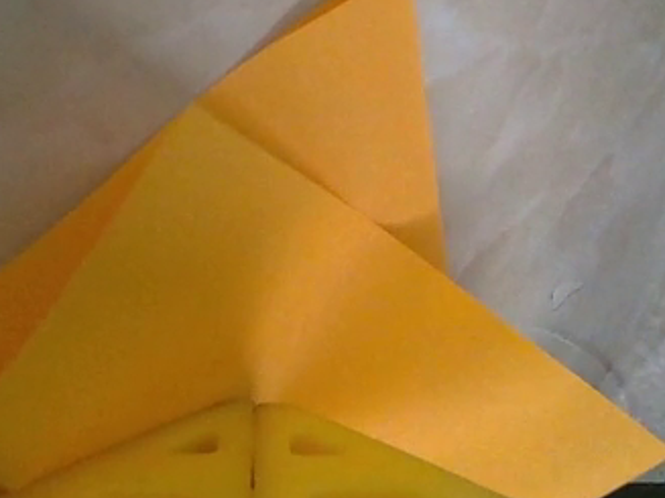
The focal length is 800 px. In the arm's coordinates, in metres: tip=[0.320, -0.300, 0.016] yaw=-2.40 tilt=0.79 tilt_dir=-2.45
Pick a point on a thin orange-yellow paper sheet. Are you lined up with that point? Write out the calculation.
Thin orange-yellow paper sheet: at (255, 259)
Spot straight below the gripper: (240, 436)
Error right in the picture ≈ -0.001 m
Error up in the picture ≈ 0.028 m
Picture right, in the arm's axes = (cos(yaw), sin(yaw)) = (cos(-2.40), sin(-2.40)) = (-0.737, -0.675)
Picture up, in the arm's axes = (-sin(yaw), cos(yaw)) = (0.675, -0.737)
Move = error right · picture right + error up · picture up = -0.001 · (-0.737, -0.675) + 0.028 · (0.675, -0.737) = (0.020, -0.020) m
New position = tip + move = (0.320, -0.300) + (0.020, -0.020) = (0.340, -0.320) m
Distance to move = √(0.020² + (-0.020)²) = 0.028 m
Lined up (within 0.02 m)? 0.028 ≥ 0.02, so no
